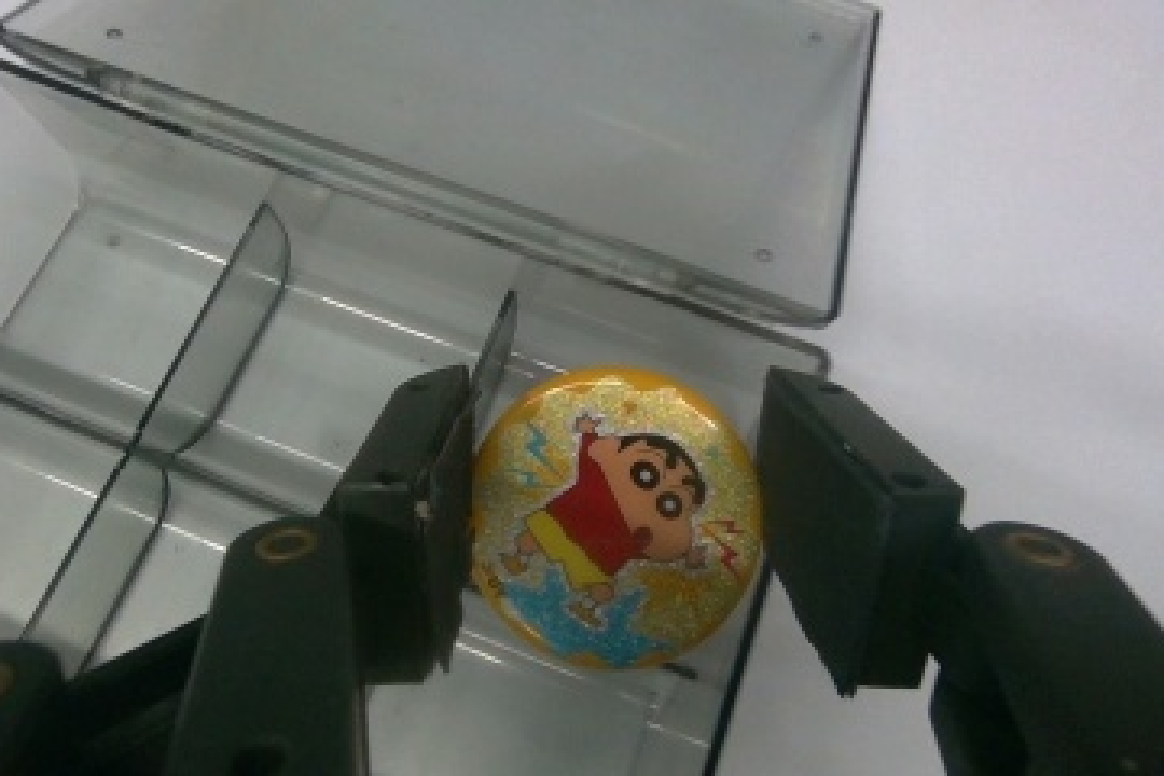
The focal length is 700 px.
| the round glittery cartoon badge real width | 4 centimetres |
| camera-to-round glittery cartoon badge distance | 9 centimetres |
